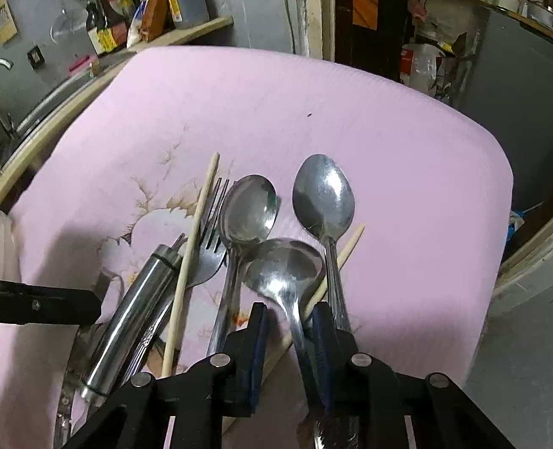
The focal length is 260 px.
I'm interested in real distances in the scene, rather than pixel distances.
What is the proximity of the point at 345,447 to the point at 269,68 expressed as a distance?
30.1 centimetres

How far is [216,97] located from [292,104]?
80 millimetres

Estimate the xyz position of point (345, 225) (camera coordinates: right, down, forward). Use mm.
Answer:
(39, 0, 144)

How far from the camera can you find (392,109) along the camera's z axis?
0.19 meters

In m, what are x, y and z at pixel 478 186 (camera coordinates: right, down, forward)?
(0.143, -0.030, 0.143)

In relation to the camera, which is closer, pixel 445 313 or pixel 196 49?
pixel 445 313

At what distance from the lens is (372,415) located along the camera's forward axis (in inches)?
1.93

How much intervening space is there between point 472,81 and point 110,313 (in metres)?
0.95

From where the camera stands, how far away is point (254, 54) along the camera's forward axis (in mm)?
247

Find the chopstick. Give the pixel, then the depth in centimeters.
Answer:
[350,245], 13.8 centimeters

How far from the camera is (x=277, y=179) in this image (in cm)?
17.0

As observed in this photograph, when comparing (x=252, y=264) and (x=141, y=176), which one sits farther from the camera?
(x=141, y=176)

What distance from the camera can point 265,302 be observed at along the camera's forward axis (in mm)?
126

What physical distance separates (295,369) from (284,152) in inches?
5.52

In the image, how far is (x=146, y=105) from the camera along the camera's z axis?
248mm

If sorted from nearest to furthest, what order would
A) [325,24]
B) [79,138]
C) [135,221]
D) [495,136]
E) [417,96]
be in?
[135,221], [417,96], [79,138], [325,24], [495,136]

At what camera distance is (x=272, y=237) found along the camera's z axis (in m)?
0.15

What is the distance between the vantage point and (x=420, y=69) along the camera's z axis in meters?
1.01
